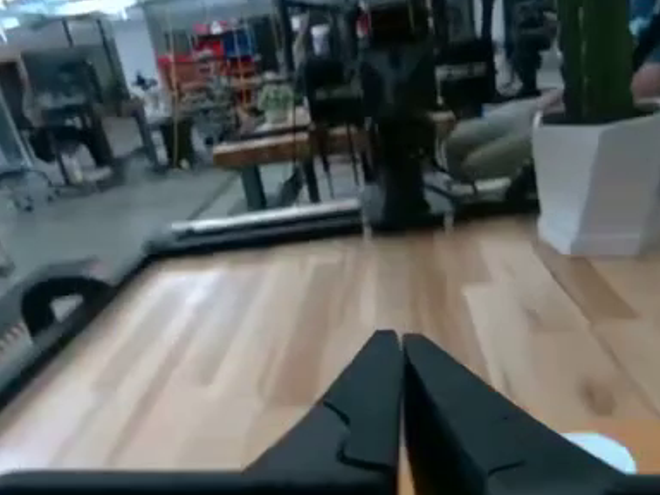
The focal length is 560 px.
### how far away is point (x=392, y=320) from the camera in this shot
51.5 cm.

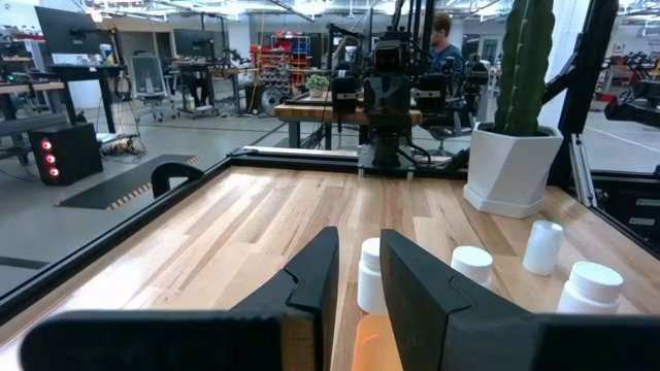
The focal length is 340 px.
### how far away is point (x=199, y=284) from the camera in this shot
38.7 cm.

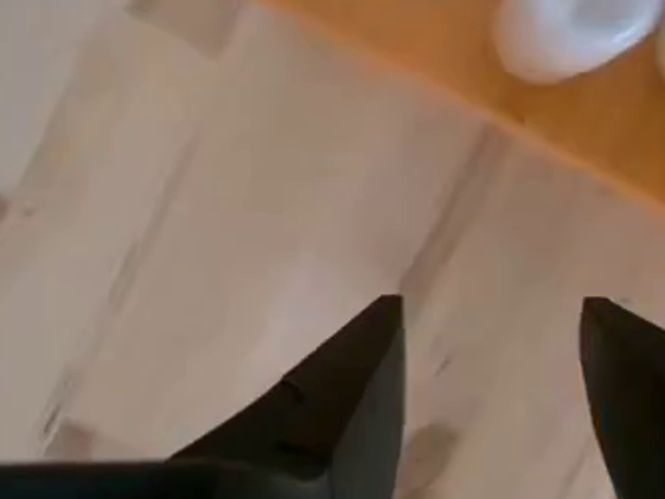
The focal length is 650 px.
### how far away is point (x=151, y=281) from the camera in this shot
22.3 cm.

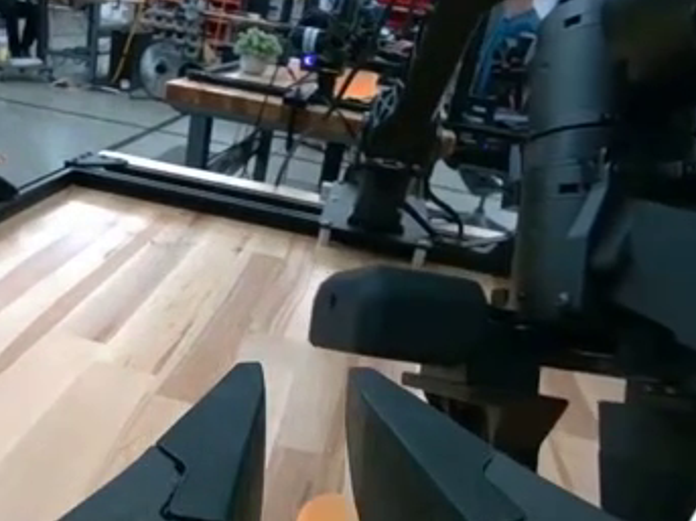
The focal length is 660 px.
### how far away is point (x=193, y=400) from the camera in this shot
41.5 cm.

